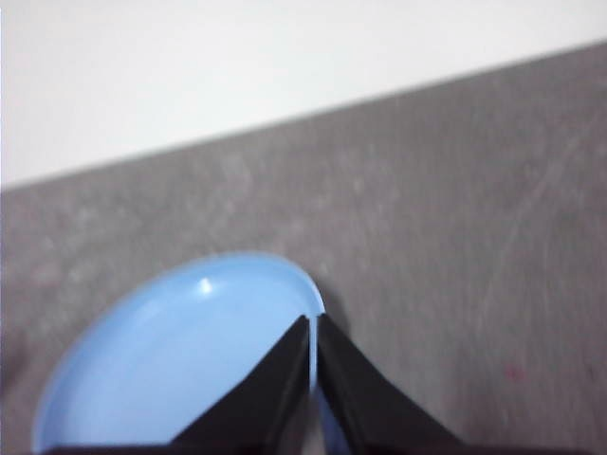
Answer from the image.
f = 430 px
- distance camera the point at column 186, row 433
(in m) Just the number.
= 0.070
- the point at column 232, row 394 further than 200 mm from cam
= no
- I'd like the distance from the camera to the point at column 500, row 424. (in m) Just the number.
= 0.216
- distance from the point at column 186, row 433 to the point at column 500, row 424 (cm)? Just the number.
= 19.7
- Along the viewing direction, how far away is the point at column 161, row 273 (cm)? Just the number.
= 42.9
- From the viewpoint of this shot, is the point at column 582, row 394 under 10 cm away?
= no
